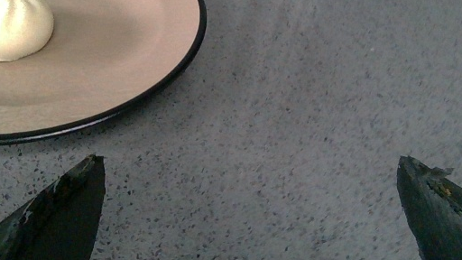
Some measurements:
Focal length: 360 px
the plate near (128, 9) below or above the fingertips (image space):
above
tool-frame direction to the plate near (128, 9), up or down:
down
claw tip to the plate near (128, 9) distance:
21.7 cm
